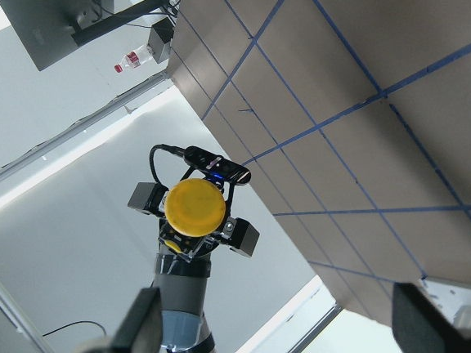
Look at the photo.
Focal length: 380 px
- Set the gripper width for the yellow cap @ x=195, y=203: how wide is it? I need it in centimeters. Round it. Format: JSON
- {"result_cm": 5}
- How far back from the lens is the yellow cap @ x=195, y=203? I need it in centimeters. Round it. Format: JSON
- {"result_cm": 29}
